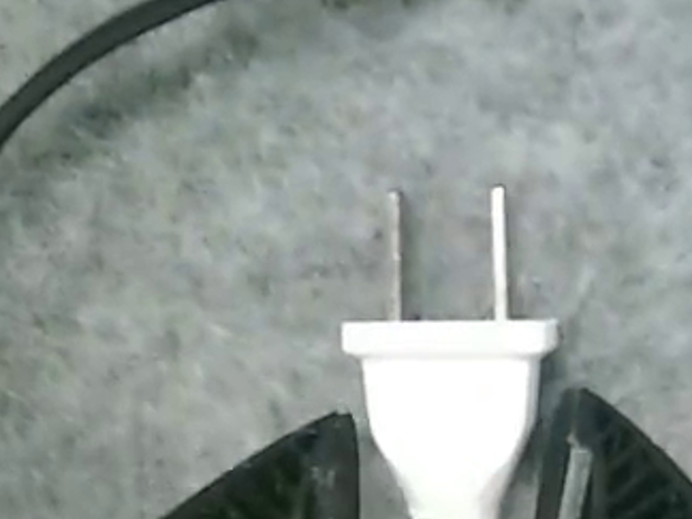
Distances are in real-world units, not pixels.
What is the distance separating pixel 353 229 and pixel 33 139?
46 millimetres

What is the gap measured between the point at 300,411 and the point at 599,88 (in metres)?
0.056

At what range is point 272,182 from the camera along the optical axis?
0.400 feet

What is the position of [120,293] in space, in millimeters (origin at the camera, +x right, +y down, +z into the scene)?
(-30, 5, 133)

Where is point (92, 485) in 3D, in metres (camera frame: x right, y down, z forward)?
(-0.036, 0.032, 0.141)

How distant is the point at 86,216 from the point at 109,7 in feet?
0.090

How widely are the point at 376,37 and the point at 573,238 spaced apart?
3.3 centimetres

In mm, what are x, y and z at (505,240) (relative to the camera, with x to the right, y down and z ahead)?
(19, -2, 112)

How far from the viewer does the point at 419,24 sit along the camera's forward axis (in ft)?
0.362

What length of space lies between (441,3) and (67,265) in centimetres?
6.3

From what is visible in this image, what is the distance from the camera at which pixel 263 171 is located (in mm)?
122

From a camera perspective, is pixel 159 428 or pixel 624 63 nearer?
pixel 624 63

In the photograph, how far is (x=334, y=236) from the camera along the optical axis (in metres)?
0.120

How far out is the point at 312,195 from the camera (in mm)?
120

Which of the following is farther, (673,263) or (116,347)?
(116,347)

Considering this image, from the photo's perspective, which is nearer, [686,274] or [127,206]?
[686,274]

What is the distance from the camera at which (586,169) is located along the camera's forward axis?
0.107 meters

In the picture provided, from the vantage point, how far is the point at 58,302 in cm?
13.7

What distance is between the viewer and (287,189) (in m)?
0.121

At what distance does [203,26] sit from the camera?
0.120 metres
